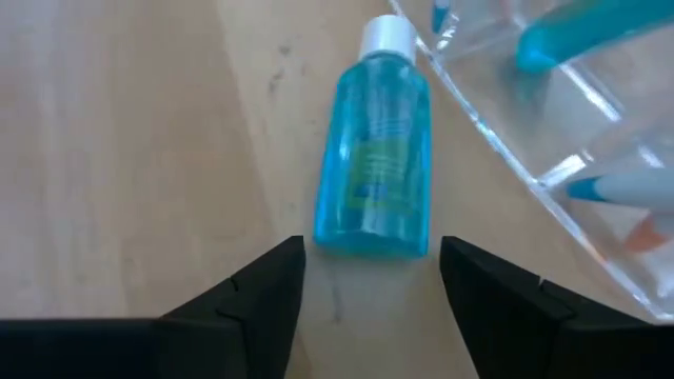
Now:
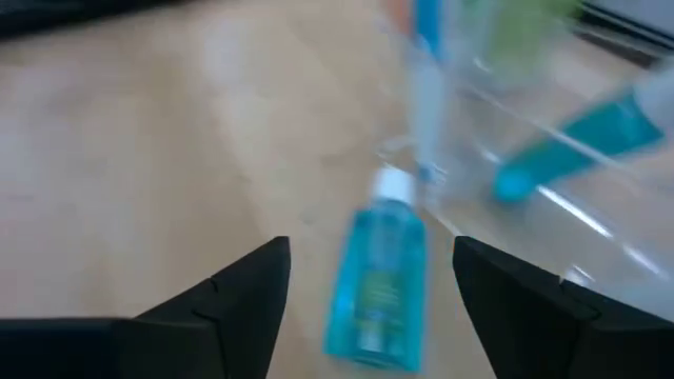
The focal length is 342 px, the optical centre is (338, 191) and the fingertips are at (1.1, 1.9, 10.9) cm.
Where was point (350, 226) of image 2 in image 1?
[342, 69]
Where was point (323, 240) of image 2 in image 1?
[306, 75]
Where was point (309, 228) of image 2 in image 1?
[291, 60]
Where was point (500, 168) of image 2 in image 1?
[523, 33]
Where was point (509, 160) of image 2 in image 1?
[534, 23]
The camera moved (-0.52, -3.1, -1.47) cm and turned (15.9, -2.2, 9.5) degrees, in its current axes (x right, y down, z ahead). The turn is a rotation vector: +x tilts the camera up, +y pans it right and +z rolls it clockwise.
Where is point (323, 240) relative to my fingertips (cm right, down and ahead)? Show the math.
In image 1: (306, 75)
Lens distortion: small
Corrected for the turn = (306, 75) rotated by (-15.9, 2.2, -9.5) degrees = (310, 179)
Parallax in y = 179 - 240 = -61 px
Pixels from centre = 179 - 191 = -12 px
Depth = (focal length × move down - pixels from centre × move ahead) / parallax = (342 × (-3.1) - (-12) × (-1.47)) / (-61) = (-1060.2 - 17.64) / (-61) = -1077.84 / (-61) = 17.7 cm
Right of the camera = (x - centre x) × depth / focal length = (323 - 338) × 17.7 / 342 = -0.8 cm
Down from the camera = (y - centre y) × depth / focal length = (240 - 191) × 17.7 / 342 = 2.5 cm
Offset = (right, down, depth) - fingertips = (-0.8, 2.5, 17.7) - (1.1, 1.9, 10.9) = (-1.9, 0.6, 6.8) cm
Between the fingers? no
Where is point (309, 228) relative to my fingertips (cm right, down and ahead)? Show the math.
In image 1: (291, 60)
Lens distortion: small
Corrected for the turn = (291, 60) rotated by (-15.9, 2.2, -9.5) degrees = (295, 168)
Parallax in y = 168 - 228 = -60 px
Pixels from centre = 168 - 191 = -23 px
Depth = (focal length × move down - pixels from centre × move ahead) / parallax = (342 × (-3.1) - (-23) × (-1.47)) / (-60) = (-1060.2 - 33.81) / (-60) = -1094.01 / (-60) = 18.2 cm
Right of the camera = (x - centre x) × depth / focal length = (309 - 338) × 18.2 / 342 = -1.5 cm
Down from the camera = (y - centre y) × depth / focal length = (228 - 191) × 18.2 / 342 = 2.0 cm
Offset = (right, down, depth) - fingertips = (-1.5, 2.0, 18.2) - (1.1, 1.9, 10.9) = (-2.6, 0.1, 7.3) cm
Between the fingers? no
